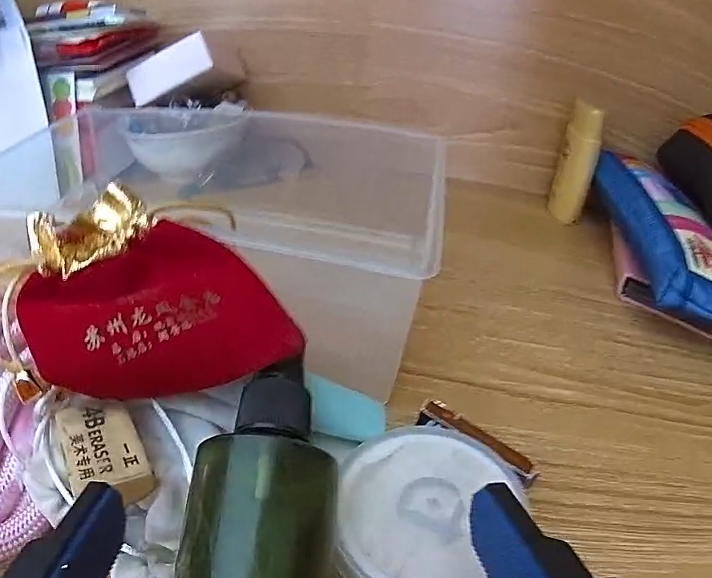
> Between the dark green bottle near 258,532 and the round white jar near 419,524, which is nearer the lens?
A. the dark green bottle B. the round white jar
A. the dark green bottle
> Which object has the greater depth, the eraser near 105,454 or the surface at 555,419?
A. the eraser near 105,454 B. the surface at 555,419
B. the surface at 555,419
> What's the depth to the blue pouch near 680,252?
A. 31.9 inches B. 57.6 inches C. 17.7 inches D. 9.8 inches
D. 9.8 inches
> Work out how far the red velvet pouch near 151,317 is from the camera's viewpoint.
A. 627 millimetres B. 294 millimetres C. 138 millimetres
C. 138 millimetres
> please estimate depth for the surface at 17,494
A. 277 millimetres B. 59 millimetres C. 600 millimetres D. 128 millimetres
D. 128 millimetres
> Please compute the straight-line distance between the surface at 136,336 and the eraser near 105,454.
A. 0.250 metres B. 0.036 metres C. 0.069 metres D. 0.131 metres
B. 0.036 metres
